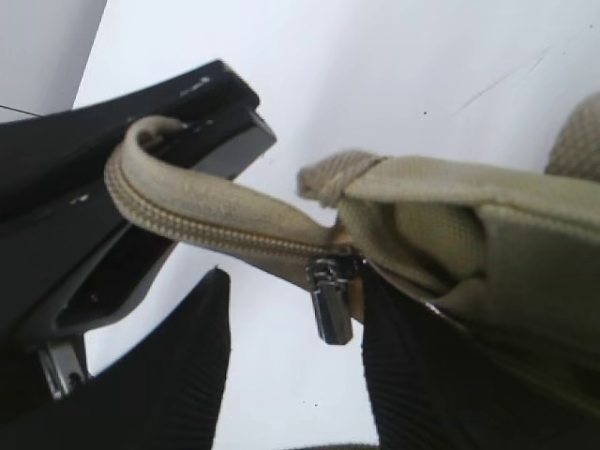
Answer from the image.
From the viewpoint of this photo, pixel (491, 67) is 25.8cm away.
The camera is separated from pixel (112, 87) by 47.0cm.
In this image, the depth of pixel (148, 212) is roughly 9.9cm.
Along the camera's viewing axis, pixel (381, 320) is 9.7cm out.
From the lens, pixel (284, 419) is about 32.6cm away.
